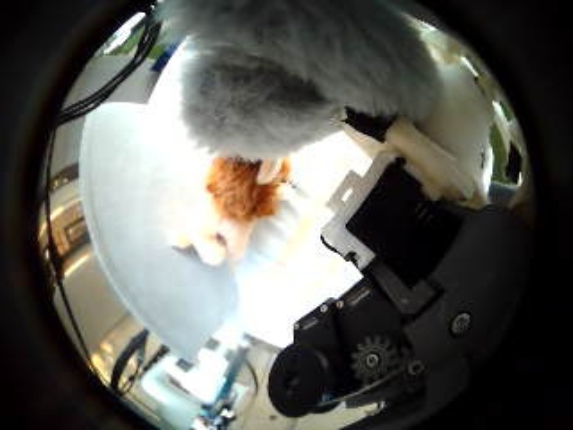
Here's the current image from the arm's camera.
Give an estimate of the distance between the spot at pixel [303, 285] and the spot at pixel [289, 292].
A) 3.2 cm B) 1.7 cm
A
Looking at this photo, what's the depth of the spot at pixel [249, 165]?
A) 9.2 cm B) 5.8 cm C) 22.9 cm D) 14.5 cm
A
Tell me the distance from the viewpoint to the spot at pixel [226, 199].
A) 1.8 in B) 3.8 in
B
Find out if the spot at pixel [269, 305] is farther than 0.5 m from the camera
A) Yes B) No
B
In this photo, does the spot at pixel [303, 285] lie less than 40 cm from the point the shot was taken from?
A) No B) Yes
B
